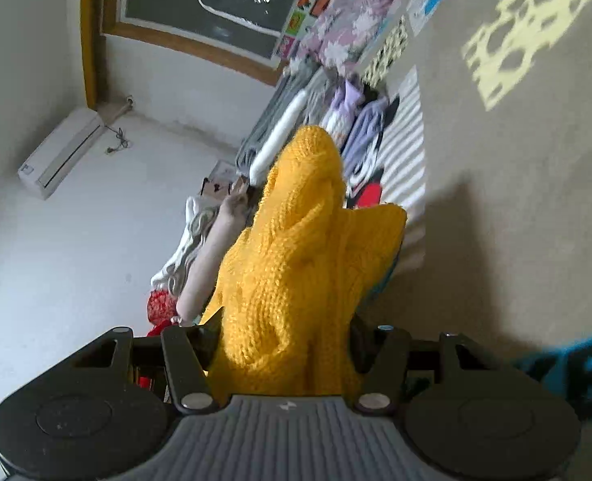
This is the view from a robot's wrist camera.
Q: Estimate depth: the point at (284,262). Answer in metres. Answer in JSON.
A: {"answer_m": 0.103}
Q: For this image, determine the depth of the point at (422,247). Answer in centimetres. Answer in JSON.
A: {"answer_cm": 20.8}
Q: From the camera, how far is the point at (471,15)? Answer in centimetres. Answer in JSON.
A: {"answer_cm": 23.9}
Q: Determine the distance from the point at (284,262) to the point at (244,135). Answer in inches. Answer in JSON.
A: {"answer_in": 93.1}
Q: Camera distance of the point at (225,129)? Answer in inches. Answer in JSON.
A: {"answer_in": 89.3}
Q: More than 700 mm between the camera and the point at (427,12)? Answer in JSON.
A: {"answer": false}
